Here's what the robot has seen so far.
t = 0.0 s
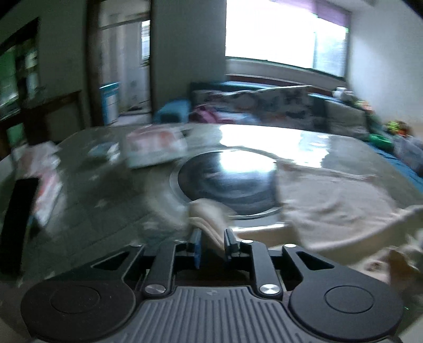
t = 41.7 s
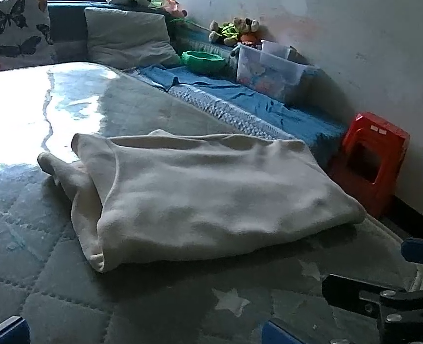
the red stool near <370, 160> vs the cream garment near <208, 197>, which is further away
Of the red stool near <370, 160> and the cream garment near <208, 197>, the more distant from the viewpoint is the red stool.
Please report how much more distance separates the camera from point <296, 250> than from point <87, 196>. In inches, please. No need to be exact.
Point <296, 250> is farther from the camera than point <87, 196> by 2 inches.
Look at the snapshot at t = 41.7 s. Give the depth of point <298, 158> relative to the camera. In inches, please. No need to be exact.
Seen from the camera, point <298, 158> lies at a depth of 16 inches.
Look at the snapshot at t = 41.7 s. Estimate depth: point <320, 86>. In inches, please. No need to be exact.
The distance between the lens and point <320, 86> is 82 inches.
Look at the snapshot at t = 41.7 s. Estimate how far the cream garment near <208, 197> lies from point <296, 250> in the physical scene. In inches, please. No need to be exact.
The straight-line distance between point <296, 250> and the cream garment near <208, 197> is 4 inches.
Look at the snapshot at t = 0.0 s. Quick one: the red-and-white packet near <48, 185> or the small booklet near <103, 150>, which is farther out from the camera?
Of the small booklet near <103, 150> and the red-and-white packet near <48, 185>, the one farther from the camera is the small booklet.
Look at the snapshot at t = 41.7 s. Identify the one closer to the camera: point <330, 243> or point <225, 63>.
Of point <330, 243> and point <225, 63>, the shallower in depth is point <330, 243>.
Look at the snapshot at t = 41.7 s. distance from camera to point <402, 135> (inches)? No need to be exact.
Point <402, 135> is at a depth of 63 inches.
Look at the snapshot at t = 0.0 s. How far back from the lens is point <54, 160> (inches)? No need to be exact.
The picture puts point <54, 160> at a depth of 14 inches.
